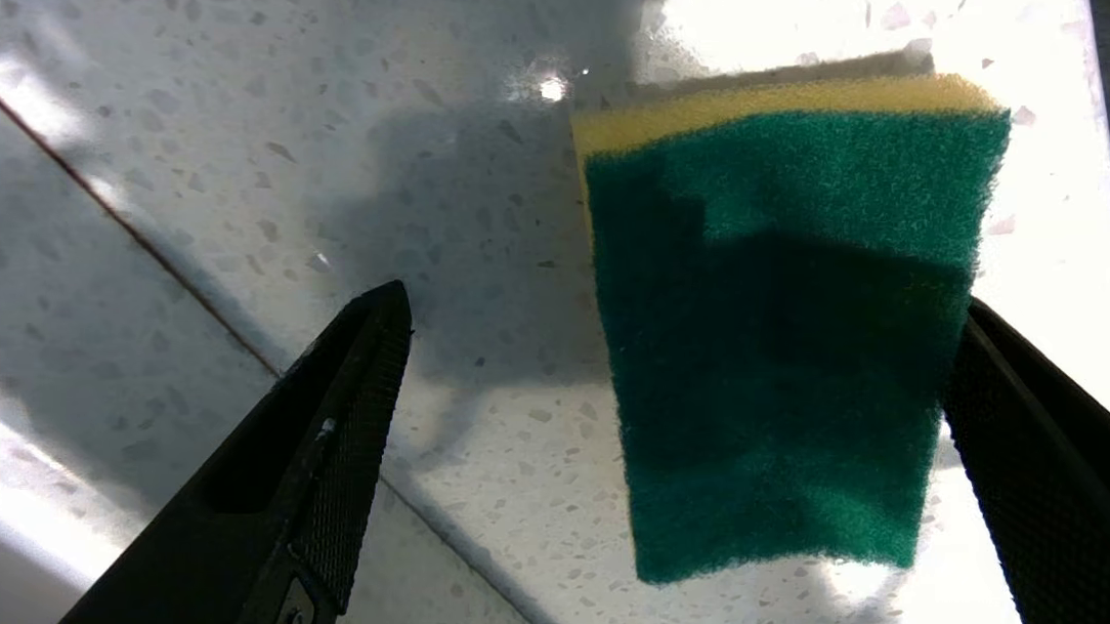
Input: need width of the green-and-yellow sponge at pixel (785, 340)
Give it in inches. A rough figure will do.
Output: 2 inches.
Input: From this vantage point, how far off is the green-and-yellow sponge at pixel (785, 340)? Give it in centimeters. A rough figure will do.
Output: 11 centimeters.
